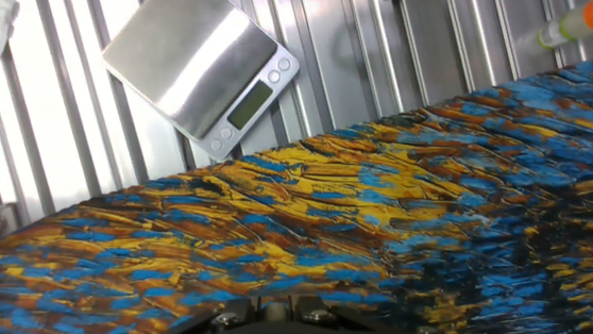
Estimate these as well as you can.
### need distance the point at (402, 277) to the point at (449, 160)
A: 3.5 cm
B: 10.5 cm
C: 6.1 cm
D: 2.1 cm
B

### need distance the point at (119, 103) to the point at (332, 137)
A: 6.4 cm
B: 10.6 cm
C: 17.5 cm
C

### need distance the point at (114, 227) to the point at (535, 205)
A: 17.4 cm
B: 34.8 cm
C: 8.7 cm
B

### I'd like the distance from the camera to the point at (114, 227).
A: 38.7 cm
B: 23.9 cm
A

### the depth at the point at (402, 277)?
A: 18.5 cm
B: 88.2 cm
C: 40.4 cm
C

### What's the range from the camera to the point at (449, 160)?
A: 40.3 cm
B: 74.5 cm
A

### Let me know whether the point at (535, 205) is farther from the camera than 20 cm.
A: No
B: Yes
B

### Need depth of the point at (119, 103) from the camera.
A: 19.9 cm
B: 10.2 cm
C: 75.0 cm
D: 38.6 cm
D

